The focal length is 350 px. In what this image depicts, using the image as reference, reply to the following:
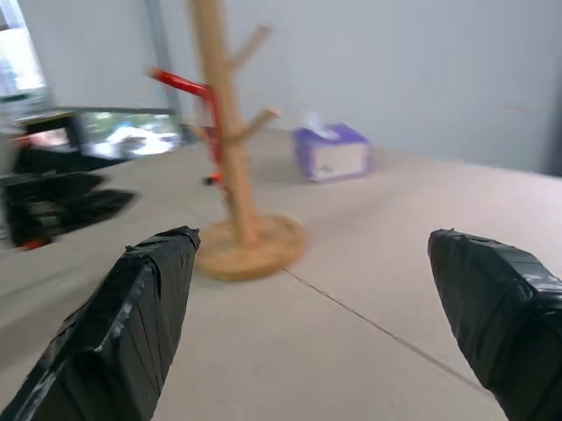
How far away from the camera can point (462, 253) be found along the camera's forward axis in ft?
0.272

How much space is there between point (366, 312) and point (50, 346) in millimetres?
260

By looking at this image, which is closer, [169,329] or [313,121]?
[169,329]

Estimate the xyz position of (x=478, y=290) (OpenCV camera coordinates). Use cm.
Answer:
(4.5, 1.8, 7.6)

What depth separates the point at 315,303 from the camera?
303 millimetres

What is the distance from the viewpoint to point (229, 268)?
13.80 inches

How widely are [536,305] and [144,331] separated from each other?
7.2cm

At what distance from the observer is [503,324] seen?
0.221 feet

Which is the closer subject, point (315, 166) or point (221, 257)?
point (221, 257)

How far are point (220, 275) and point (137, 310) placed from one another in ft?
0.963

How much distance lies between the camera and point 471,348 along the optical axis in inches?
3.06

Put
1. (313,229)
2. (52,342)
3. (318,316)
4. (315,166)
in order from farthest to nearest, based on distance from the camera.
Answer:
1. (315,166)
2. (313,229)
3. (318,316)
4. (52,342)

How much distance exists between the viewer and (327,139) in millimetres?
545

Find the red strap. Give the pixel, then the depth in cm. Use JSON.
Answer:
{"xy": [180, 84], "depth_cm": 29.5}

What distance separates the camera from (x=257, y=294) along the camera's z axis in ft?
1.066

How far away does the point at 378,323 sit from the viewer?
27.1 cm

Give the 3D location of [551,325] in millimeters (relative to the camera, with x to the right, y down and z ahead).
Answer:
(46, 19, 57)

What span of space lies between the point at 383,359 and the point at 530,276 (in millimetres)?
201
